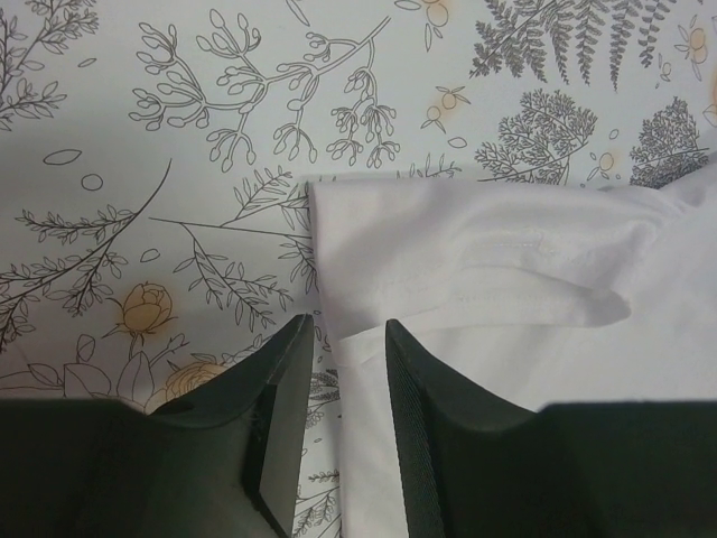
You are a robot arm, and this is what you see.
Operator: Of the point at [303, 84] and the point at [543, 341], which sits deeper in the scene?
Robot: The point at [543, 341]
Operator: Work out which of the point at [673, 254] and the point at [298, 185] is closer to the camera.
Robot: The point at [298, 185]
Operator: What's the distance to the point at [148, 224] from the camera position?
Robot: ~15.5 centimetres
Operator: What's the range from the camera to the point at [368, 380]?
Robot: ~18.6 centimetres
Operator: what depth is the point at [57, 43] at
Robot: ~13.6 centimetres
